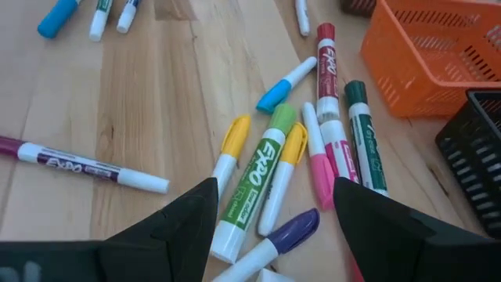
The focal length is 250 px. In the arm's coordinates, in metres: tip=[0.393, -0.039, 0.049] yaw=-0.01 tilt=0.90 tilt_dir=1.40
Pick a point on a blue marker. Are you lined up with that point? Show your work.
Blue marker: pixel (275, 97)
Where the gripper would land if lowered vertically: (253, 213)
Gap right in the picture ≈ 0.020 m
Gap up in the picture ≈ 0.095 m
Picture right, in the arm's axes = (cos(yaw), sin(yaw)) = (cos(-0.01), sin(-0.01)) = (1.000, -0.010)
Picture up, in the arm's axes = (-sin(yaw), cos(yaw)) = (0.010, 1.000)
Move = gap right × picture right + gap up × picture up = 0.020 × (1.000, -0.010) + 0.095 × (0.010, 1.000) = (0.021, 0.095) m
New position = tip + move = (0.393, -0.039) + (0.021, 0.095) = (0.414, 0.056) m
Distance to move = √(0.021² + 0.095²) = 0.097 m
Lined up (within 0.02 m)? 0.097 ≥ 0.02, so no
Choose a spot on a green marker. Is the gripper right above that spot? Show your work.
Green marker: pixel (230, 232)
Where the gripper would land if lowered vertically: (253, 213)
Gap right in the picture ≈ -0.013 m
Gap up in the picture ≈ -0.011 m
Picture right, in the arm's axes = (cos(yaw), sin(yaw)) = (cos(-0.01), sin(-0.01)) = (1.000, -0.010)
Picture up, in the arm's axes = (-sin(yaw), cos(yaw)) = (0.010, 1.000)
Move = gap right × picture right + gap up × picture up = -0.013 × (1.000, -0.010) + (-0.011) × (0.010, 1.000) = (-0.013, -0.011) m
New position = tip + move = (0.393, -0.039) + (-0.013, -0.011) = (0.380, -0.050) m
Distance to move = √((-0.013)² + (-0.011)²) = 0.017 m
Lined up (within 0.02 m)? 0.017 < 0.02, so yes
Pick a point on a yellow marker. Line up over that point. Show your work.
Yellow marker: pixel (237, 133)
Where the gripper would land if lowered vertically: (253, 213)
Gap right in the picture ≈ -0.010 m
Gap up in the picture ≈ 0.058 m
Picture right, in the arm's axes = (cos(yaw), sin(yaw)) = (cos(-0.01), sin(-0.01)) = (1.000, -0.010)
Picture up, in the arm's axes = (-sin(yaw), cos(yaw)) = (0.010, 1.000)
Move = gap right × picture right + gap up × picture up = -0.010 × (1.000, -0.010) + 0.058 × (0.010, 1.000) = (-0.009, 0.058) m
New position = tip + move = (0.393, -0.039) + (-0.009, 0.058) = (0.384, 0.019) m
Distance to move = √((-0.009)² + 0.058²) = 0.059 m
Lined up to begin with (within 0.02 m)? 0.059 ≥ 0.02, so no
